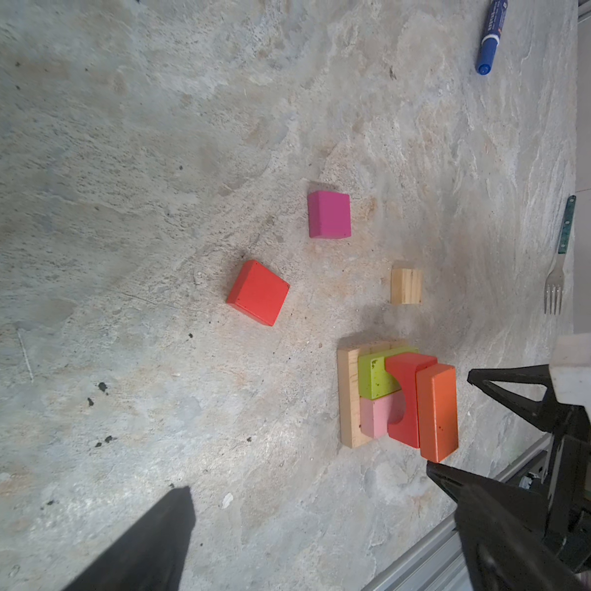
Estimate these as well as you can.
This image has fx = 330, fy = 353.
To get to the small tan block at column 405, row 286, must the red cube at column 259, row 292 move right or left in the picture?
right
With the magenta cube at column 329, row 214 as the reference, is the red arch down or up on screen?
down
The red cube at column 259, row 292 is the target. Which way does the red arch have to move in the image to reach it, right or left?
left
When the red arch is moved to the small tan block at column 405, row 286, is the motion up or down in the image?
up
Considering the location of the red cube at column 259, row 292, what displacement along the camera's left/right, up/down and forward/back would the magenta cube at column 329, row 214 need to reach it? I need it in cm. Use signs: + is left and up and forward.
[4, -6, -3]
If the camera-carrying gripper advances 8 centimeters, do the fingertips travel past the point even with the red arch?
No.
